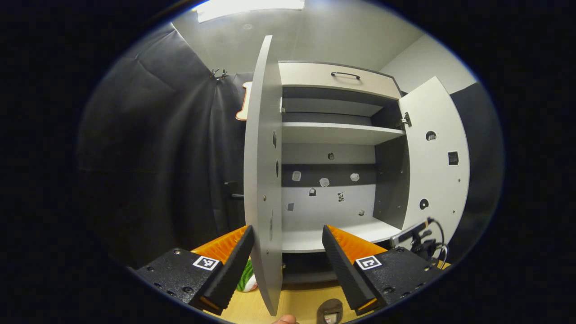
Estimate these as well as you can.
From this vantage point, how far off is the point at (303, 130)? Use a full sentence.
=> As far as I can tell, the point at (303, 130) is 50.8 centimetres from the camera.
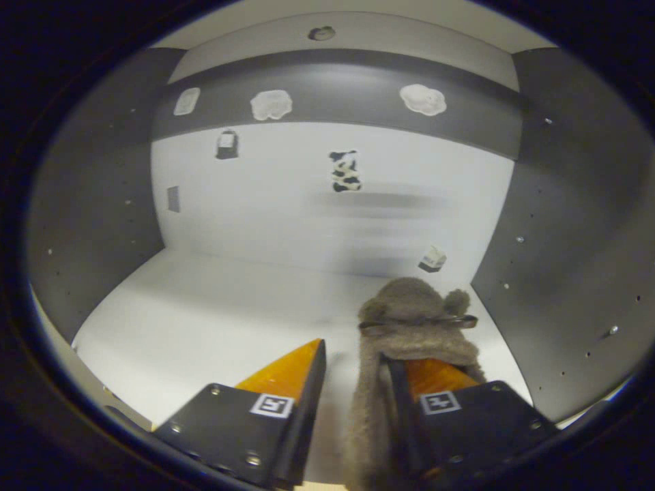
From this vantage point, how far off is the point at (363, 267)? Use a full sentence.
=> As far as I can tell, the point at (363, 267) is 26.9 centimetres from the camera.
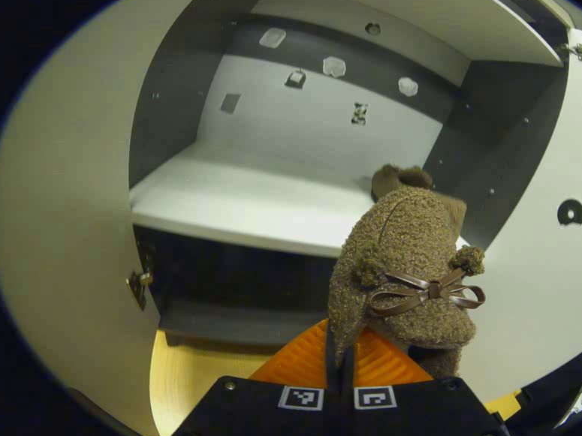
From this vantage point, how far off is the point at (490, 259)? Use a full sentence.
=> As far as I can tell, the point at (490, 259) is 29.9 centimetres from the camera.
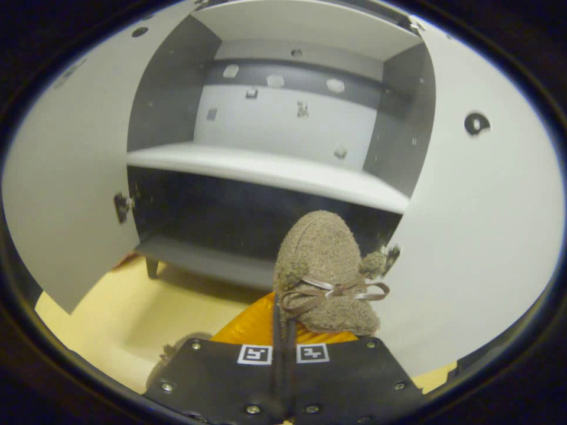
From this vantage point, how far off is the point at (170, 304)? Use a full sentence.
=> As far as I can tell, the point at (170, 304) is 30.6 centimetres from the camera.
